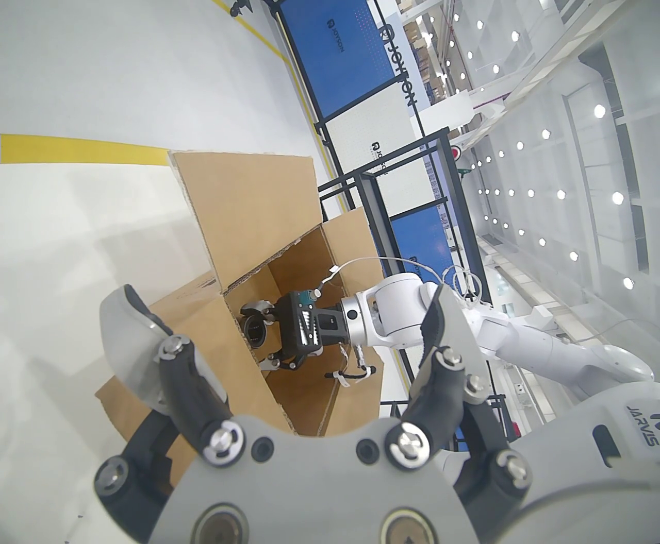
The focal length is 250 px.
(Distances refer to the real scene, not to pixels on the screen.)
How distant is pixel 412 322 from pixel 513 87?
532.7cm

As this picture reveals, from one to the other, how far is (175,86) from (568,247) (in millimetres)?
6081

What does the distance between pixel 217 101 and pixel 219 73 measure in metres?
0.297

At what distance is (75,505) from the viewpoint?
201 millimetres

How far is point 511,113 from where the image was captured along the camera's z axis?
431.1 cm

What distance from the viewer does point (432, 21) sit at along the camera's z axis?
3.598m

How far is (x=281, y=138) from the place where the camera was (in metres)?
2.223

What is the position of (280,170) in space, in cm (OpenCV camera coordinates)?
(-4.7, -13.9, 32.3)

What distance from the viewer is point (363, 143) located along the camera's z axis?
114.27 inches

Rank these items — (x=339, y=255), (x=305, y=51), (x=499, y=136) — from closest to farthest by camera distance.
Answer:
(x=339, y=255)
(x=305, y=51)
(x=499, y=136)

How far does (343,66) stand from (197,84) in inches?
82.06

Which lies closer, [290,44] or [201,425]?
[201,425]

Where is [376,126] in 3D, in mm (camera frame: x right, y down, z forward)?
(700, -1715, 2782)

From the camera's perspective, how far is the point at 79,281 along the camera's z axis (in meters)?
0.259

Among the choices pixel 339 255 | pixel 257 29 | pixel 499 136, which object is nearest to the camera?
pixel 339 255

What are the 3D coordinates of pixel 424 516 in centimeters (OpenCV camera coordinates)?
(2.1, 4.7, 4.5)

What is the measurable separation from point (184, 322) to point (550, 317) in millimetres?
5763

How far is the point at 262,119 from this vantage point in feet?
6.645

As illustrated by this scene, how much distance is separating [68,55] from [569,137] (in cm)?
575.8

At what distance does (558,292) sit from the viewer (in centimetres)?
446.4

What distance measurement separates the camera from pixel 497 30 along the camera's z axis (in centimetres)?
348.9

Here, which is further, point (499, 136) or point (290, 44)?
point (499, 136)

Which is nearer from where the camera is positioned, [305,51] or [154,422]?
[154,422]
